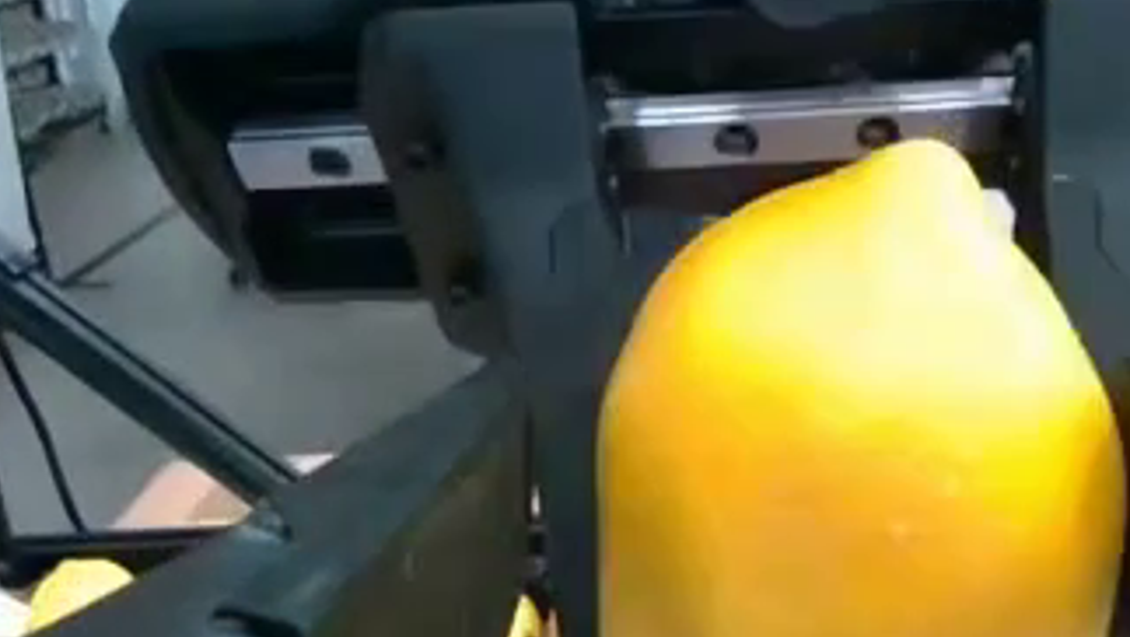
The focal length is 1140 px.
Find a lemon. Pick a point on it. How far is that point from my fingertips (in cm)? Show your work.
Where the fingertips would meet: pixel (807, 418), depth: about 10.9 cm
Lemon: pixel (862, 491), depth: about 9.7 cm
Ahead = object depth - fingertip depth = 9.7 - 10.9 = -1.2 cm
Right of the fingertips: about 0.4 cm
Down from the fingertips: about 0.4 cm
Straight-line distance = sqrt(ahead^2 + right^2 + down^2) = sqrt((-1.2)^2 + 0.4^2 + 0.4^2) = 1.3 cm
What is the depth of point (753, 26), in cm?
15.9
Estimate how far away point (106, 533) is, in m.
0.632
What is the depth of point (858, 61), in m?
0.162
